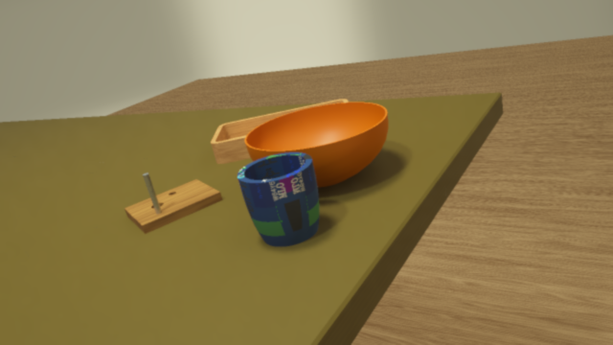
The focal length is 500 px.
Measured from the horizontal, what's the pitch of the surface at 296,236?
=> Around 75°
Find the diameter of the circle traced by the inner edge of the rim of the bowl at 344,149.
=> Around 13.0 cm
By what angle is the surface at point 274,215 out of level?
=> Around 85°
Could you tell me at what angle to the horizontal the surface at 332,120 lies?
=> Around 74°
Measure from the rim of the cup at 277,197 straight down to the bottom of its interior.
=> Around 5.1 cm
